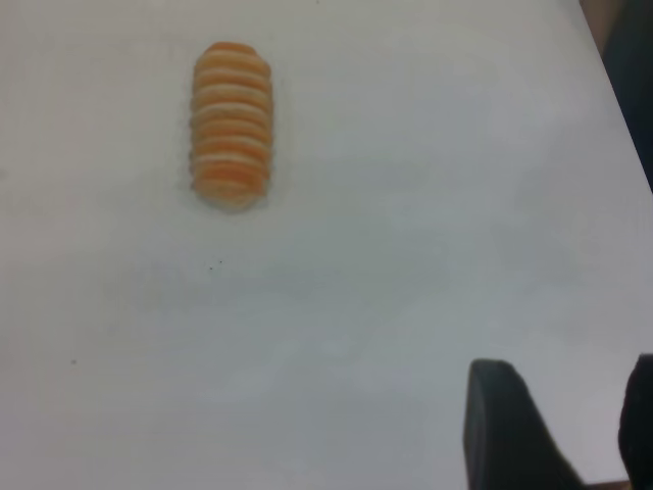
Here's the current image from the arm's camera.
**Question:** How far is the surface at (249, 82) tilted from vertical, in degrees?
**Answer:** 68

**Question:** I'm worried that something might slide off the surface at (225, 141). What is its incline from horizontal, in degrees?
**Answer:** 1

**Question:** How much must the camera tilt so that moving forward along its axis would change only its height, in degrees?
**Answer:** 26

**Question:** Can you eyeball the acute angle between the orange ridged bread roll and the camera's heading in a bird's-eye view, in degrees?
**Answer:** 4

